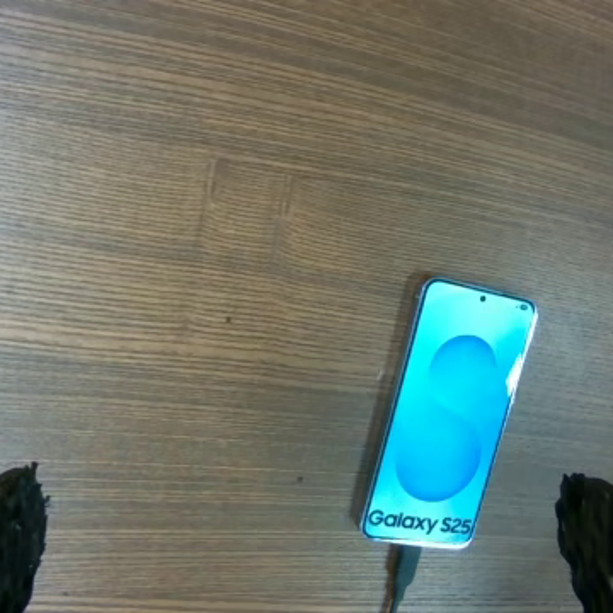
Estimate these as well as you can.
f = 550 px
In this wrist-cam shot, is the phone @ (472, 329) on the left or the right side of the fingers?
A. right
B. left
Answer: A
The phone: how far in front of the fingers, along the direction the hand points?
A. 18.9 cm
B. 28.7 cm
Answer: A
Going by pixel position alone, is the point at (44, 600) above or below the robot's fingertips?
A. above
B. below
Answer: B
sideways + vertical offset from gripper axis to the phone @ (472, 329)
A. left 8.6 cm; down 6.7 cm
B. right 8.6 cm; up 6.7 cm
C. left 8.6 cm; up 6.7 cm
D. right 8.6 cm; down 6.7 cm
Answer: D
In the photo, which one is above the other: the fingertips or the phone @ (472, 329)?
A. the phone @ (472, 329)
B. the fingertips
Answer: A
